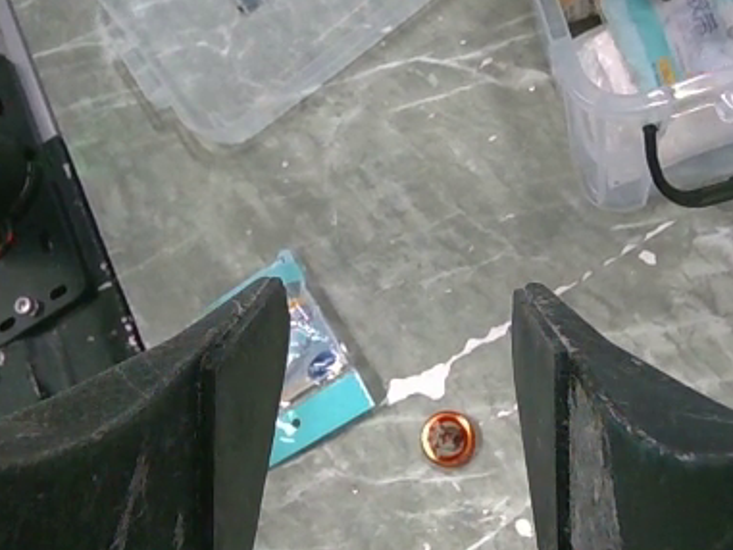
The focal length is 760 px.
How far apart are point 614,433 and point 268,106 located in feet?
1.334

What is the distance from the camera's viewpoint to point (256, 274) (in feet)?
1.343

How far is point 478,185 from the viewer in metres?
0.403

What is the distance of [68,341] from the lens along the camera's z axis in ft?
1.466

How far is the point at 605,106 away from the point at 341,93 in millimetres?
206

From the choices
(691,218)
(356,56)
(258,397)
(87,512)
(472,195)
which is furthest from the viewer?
(356,56)

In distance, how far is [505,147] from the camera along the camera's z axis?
0.405 m

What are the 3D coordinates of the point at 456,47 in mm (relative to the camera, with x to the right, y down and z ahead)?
(53, -133, 429)

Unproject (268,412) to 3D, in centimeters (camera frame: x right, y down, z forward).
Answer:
(-1.6, 2.3, 13.3)

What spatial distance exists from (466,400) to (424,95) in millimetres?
173

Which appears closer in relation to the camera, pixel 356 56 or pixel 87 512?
pixel 87 512

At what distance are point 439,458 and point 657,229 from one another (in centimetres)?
15.5

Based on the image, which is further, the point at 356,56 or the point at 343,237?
the point at 356,56

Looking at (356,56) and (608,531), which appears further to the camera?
(356,56)

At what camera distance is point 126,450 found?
0.074 metres

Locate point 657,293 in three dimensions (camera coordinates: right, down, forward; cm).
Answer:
(14.2, 0.9, 36.2)

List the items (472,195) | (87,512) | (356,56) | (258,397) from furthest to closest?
(356,56)
(472,195)
(258,397)
(87,512)

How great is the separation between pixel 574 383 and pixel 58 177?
0.450 metres

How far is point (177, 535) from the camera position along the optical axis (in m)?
0.088

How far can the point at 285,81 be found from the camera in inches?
17.94

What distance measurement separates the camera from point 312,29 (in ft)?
1.512

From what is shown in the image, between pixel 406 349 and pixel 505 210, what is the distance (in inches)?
3.49

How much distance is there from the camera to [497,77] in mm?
417
